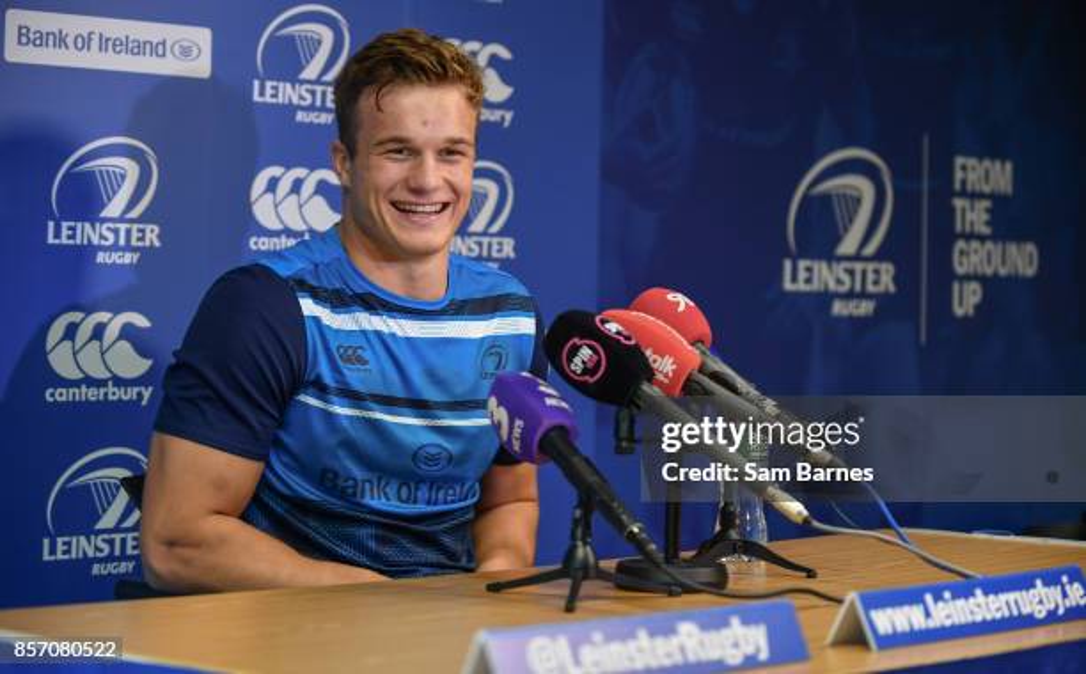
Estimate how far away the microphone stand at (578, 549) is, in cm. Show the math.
Edge pixels: (589, 495), (493, 593)
Actual span parallel to the image plane ≈ 12.2 cm
Span in the image = √((589 - 493)² + (593 - 495)²) = 137 px
Focal length ≈ 5220 px
Distance from the camera = focal length · actual span / span in the image = 5220 · 12.2 / 137 = 464.8 cm
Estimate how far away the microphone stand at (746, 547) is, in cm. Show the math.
Edge pixels: (690, 557), (817, 575)
Actual span parallel to the image plane ≈ 12.0 cm
Span in the image = √((817 - 690)² + (575 - 557)²) = 128 px
Distance from the camera = focal length · actual span / span in the image = 5220 · 12.0 / 128 = 489.4 cm
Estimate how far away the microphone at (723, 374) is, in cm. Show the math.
Edge pixels: (644, 289), (844, 468)
Actual span parallel to the image plane ≈ 24.6 cm
Span in the image = √((844 - 644)² + (468 - 289)²) = 268 px
Distance from the camera = focal length · actual span / span in the image = 5220 · 24.6 / 268 = 479.1 cm
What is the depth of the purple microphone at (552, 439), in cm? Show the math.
Edge pixels: (532, 374), (649, 561)
Actual span parallel to the image plane ≈ 19.5 cm
Span in the image = √((649 - 532)² + (561 - 374)²) = 221 px
Distance from the camera = focal length · actual span / span in the image = 5220 · 19.5 / 221 = 460.6 cm
